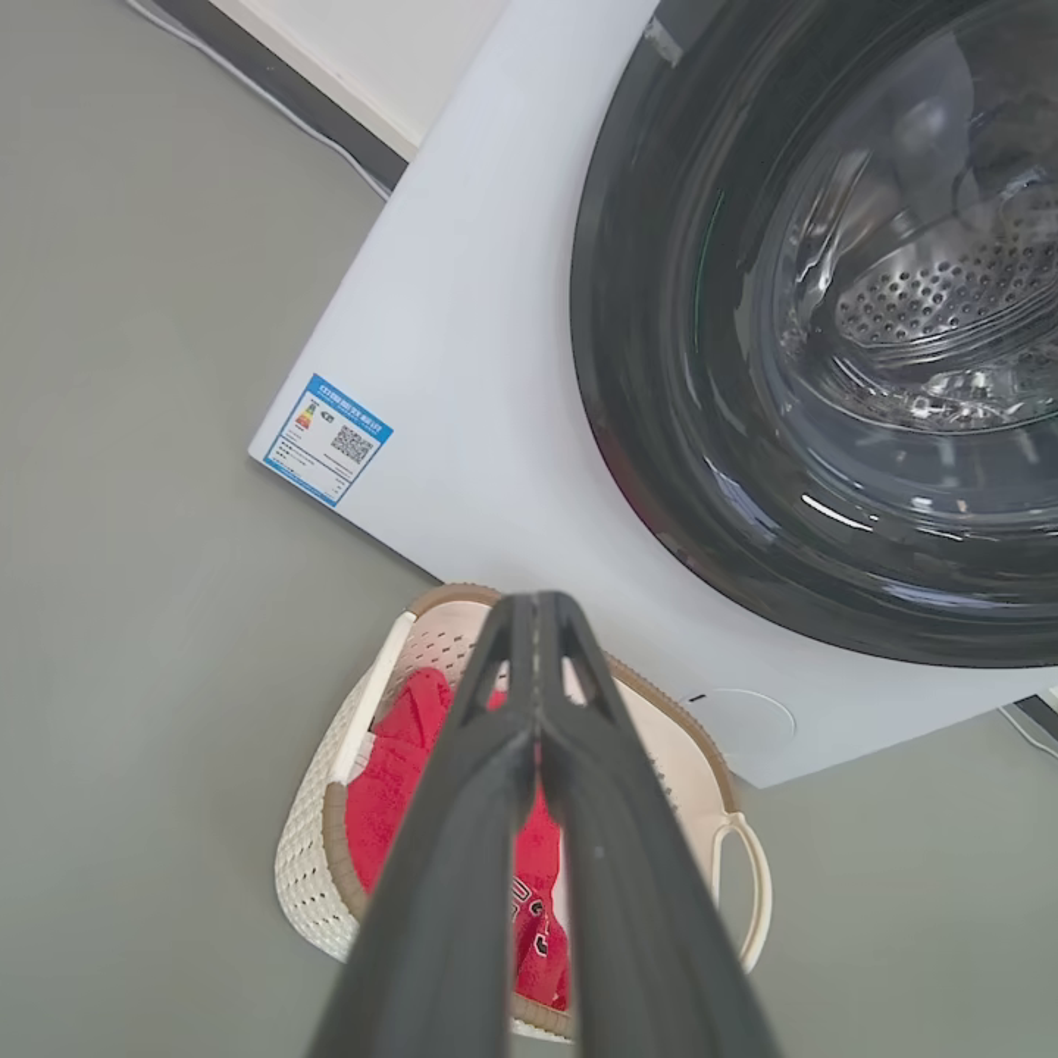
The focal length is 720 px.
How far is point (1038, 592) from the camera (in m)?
0.439
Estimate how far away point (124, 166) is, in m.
0.720
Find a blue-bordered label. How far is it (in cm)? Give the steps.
Position in the image: (329, 438)
Edges: (288, 417), (364, 468)
Size in the image = √((364 − 288)² + (468 − 417)²) = 92 px
Physical size ≈ 7.0 cm
Depth = focal length × physical size ÷ size in the image = 720 × 7.0 ÷ 92 = 54.8 cm
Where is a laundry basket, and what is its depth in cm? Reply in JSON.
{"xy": [434, 629], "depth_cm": 51.2}
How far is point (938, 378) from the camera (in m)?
0.429
